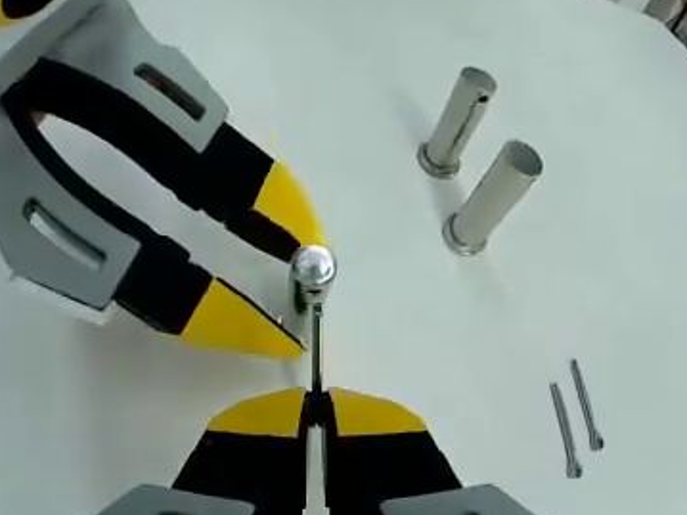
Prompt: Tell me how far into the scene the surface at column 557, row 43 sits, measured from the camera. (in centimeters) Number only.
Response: 35.7

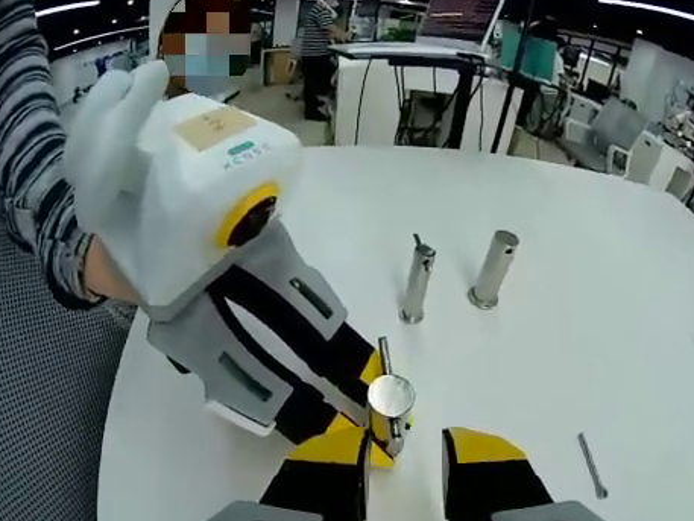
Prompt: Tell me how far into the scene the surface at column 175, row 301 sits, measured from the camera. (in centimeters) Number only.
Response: 10.4

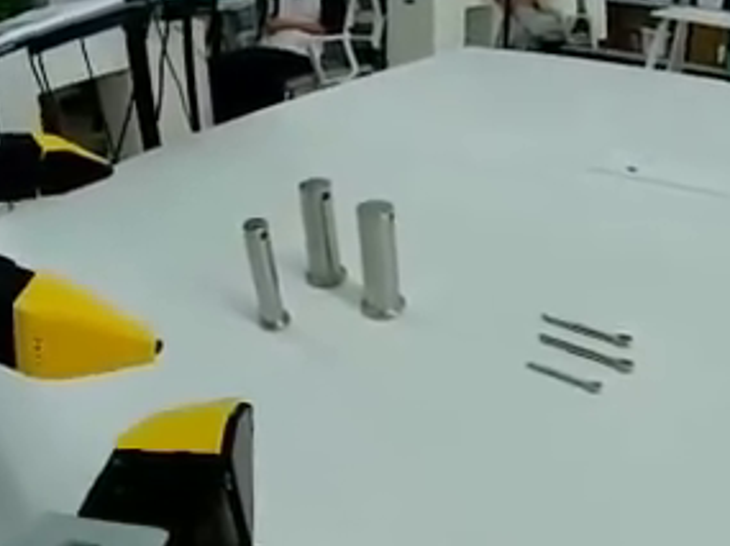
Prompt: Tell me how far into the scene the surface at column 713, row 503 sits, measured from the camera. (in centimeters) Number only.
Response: 17.2

